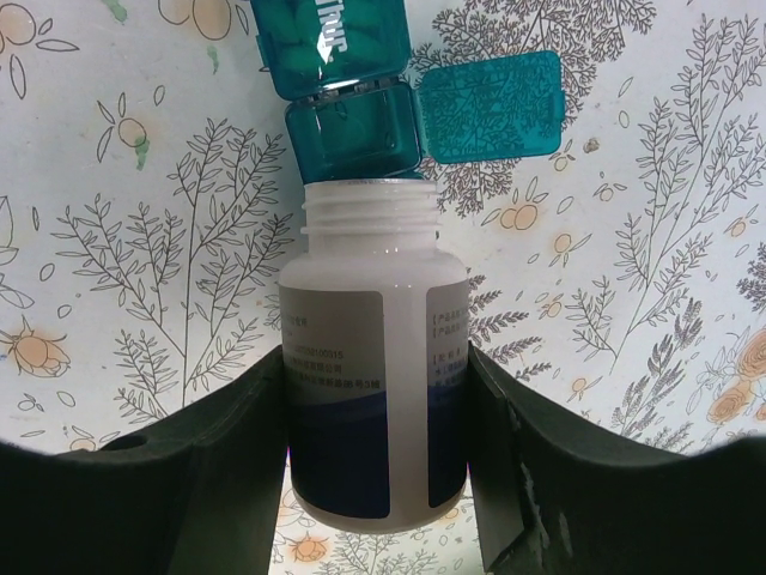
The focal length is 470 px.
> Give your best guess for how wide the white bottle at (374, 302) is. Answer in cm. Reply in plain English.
Measured across, the white bottle at (374, 302) comes to 4.6 cm.
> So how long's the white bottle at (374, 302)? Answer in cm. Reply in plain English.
Judging from the image, the white bottle at (374, 302) is about 8.5 cm long.
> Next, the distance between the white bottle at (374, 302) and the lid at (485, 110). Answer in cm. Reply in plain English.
Measured in 3D, the distance from the white bottle at (374, 302) to the lid at (485, 110) is 6.9 cm.
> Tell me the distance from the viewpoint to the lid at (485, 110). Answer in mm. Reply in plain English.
From the lens, the lid at (485, 110) is about 134 mm away.
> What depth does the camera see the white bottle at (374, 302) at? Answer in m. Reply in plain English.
Measured from the camera, the white bottle at (374, 302) is 0.105 m away.
